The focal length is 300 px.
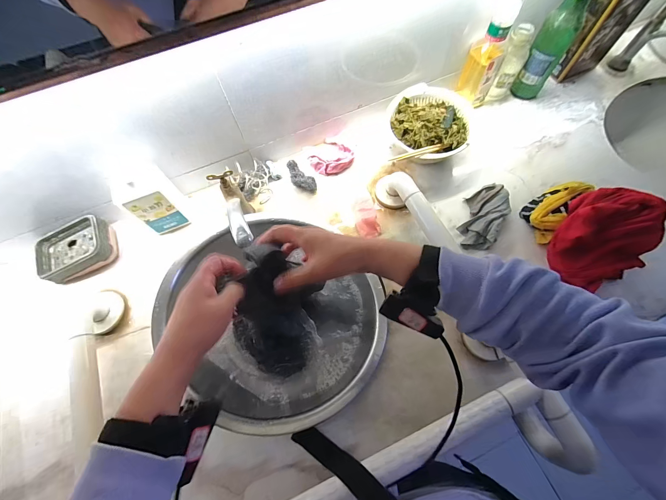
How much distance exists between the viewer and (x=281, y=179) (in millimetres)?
642

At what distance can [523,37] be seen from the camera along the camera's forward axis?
24.18 inches

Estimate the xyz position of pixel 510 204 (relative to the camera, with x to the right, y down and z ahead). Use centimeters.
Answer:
(34.6, -8.8, 58.4)

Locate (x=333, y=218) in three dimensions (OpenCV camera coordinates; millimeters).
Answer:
(2, -65, 611)

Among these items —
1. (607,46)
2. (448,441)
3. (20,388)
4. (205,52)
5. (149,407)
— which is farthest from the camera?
(607,46)

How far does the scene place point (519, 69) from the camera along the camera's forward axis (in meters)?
0.661

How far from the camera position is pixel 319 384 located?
0.513 metres

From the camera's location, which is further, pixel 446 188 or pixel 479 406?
pixel 446 188

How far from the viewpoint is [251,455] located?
0.475 meters

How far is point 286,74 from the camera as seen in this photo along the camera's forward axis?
50.4 cm

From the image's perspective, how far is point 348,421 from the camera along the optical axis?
0.465 meters

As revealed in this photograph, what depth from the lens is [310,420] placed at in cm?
42.0

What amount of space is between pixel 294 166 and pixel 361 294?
0.298 metres

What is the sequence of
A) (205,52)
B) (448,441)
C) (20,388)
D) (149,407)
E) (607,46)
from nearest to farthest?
(149,407), (448,441), (205,52), (20,388), (607,46)

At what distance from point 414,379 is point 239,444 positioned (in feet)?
0.988

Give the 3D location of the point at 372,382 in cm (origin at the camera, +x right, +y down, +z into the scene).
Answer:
(6.5, 21.7, 49.1)

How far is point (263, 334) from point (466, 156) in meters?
0.573

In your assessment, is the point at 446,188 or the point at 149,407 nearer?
the point at 149,407

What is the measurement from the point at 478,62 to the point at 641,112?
57.4 centimetres

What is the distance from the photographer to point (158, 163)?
54.3 centimetres

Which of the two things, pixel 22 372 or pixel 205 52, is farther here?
pixel 22 372

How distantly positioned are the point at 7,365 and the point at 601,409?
2.718ft

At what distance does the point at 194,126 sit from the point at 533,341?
1.877ft
